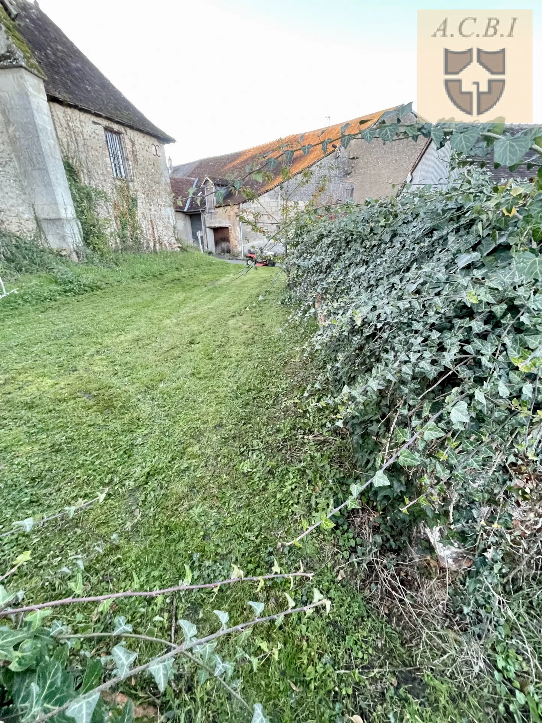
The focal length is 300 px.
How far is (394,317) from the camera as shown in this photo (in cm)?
146

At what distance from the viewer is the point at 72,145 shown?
26.8ft

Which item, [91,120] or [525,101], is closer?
[525,101]

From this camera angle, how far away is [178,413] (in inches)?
102

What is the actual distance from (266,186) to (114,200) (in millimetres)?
7110

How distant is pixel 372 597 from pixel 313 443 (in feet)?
2.86

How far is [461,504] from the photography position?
3.79 ft

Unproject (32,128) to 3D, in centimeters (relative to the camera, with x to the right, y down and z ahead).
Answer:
(-546, -534, 685)

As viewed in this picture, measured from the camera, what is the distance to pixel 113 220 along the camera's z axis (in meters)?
9.59

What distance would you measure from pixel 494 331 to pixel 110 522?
6.99 ft

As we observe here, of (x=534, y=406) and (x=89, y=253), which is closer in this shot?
(x=534, y=406)

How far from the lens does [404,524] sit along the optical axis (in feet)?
4.71

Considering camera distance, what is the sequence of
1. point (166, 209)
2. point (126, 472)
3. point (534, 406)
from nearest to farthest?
point (534, 406), point (126, 472), point (166, 209)

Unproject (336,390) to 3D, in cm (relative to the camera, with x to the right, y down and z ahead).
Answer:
(45, 20, 204)

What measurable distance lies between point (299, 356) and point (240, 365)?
647mm

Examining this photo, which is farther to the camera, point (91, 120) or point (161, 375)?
point (91, 120)

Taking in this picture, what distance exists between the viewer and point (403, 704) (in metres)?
1.07

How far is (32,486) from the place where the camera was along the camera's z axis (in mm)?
1918

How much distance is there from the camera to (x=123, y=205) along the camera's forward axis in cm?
997

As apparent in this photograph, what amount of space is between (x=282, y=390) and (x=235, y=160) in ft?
79.8

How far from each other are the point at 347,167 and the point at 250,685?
54.6ft

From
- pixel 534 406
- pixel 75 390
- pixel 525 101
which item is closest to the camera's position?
pixel 534 406

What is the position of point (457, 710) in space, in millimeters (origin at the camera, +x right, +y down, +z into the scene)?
(652, 1221, 1045)
